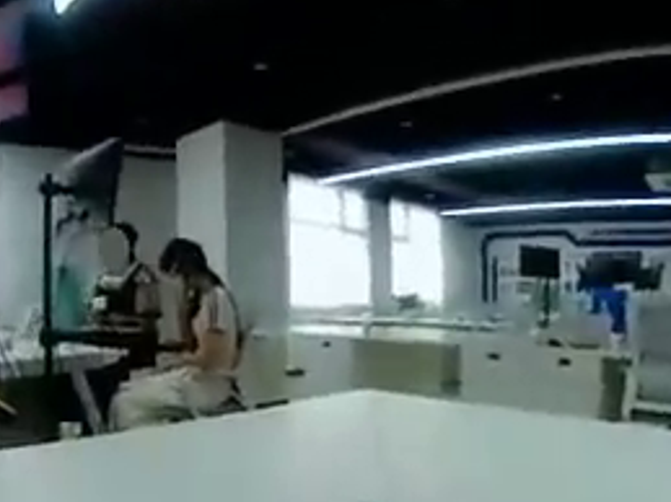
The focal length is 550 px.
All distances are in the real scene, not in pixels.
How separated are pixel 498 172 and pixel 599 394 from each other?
445.4 centimetres

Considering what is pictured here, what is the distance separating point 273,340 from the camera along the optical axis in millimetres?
3809

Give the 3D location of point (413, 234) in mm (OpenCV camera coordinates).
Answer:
(927, -216, 6461)

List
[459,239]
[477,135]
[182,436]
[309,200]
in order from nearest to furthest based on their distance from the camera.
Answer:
[182,436] → [477,135] → [309,200] → [459,239]

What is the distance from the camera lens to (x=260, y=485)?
0.566 m

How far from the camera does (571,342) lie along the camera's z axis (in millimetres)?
2555

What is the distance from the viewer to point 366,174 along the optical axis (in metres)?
6.128

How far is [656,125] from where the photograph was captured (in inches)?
163.91

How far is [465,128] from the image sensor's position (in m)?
5.050

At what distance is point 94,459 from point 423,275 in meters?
5.978

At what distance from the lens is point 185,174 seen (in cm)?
472.5

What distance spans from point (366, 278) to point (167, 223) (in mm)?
2368

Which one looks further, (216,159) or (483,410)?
(216,159)

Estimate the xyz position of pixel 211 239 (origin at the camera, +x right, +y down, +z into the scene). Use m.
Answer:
(-1.022, -0.105, 4.444)

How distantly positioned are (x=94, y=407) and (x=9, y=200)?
9.730 ft

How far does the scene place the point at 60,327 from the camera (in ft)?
5.901

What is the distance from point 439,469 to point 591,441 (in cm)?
31.7

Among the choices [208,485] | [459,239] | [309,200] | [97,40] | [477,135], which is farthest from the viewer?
[459,239]

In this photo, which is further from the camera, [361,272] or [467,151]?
[361,272]

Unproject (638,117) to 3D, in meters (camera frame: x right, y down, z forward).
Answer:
(2.752, -1.297, 4.263)

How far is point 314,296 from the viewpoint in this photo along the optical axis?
579.0 centimetres

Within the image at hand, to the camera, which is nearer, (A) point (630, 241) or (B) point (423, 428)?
(B) point (423, 428)

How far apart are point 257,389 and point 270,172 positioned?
80.12 inches
